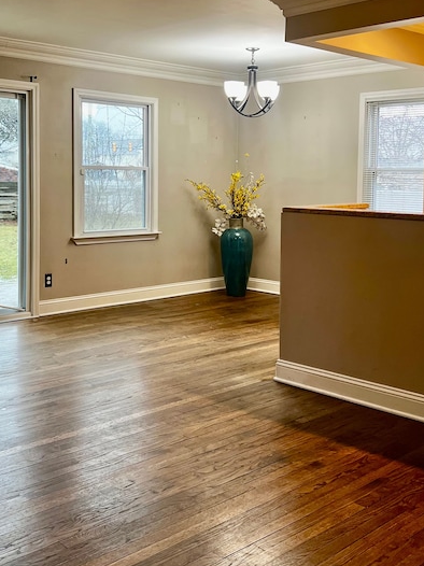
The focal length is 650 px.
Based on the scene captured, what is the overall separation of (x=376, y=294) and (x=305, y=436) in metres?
0.97

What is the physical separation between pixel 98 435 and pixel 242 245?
13.2 ft

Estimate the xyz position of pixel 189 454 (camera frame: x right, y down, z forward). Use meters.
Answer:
(-0.11, 0.82, 3.25)

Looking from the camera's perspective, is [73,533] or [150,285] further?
[150,285]

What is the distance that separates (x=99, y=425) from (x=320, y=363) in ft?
4.87

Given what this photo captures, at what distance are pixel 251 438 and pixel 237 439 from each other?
0.25ft

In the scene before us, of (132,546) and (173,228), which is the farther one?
(173,228)

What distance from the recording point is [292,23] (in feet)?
13.6

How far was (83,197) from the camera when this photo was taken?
6.41 meters

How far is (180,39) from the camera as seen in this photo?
17.9ft

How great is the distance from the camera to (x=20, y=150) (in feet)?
19.4

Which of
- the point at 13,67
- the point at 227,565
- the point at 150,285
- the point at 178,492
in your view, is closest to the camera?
the point at 227,565

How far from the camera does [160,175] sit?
7039 millimetres

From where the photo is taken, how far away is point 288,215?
172 inches

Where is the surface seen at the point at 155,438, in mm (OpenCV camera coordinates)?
(-291, 785, 3427)

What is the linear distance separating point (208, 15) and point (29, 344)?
2868 mm

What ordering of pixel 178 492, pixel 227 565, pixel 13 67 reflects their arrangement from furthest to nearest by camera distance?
pixel 13 67 → pixel 178 492 → pixel 227 565

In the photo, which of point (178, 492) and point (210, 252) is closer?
point (178, 492)

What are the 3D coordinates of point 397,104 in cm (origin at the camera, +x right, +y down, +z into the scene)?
(179, -172, 625)

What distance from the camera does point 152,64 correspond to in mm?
6631

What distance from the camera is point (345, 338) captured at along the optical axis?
13.5ft

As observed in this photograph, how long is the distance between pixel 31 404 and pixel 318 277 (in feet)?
6.30

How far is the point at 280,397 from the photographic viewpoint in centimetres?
414
